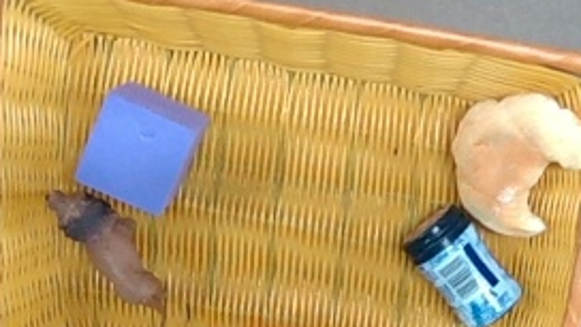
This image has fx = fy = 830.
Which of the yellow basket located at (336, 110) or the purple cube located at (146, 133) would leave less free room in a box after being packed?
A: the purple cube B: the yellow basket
B

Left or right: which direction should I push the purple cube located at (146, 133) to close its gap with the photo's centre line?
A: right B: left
A

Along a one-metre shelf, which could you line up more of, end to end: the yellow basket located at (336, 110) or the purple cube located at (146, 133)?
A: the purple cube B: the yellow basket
A

